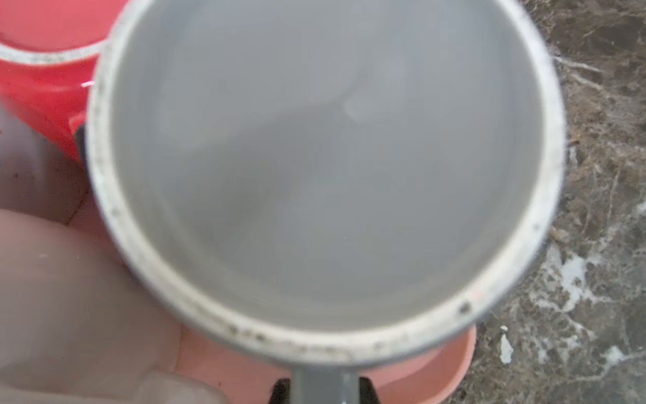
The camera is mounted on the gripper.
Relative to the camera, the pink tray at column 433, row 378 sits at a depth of 14.2 cm.
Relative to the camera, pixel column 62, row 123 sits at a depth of 10.1 cm.
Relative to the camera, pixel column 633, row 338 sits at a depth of 15.7 cm.
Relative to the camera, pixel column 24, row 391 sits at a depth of 7.3 cm.
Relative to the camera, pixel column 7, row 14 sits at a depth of 9.7 cm.
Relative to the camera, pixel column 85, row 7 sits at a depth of 9.8 cm.
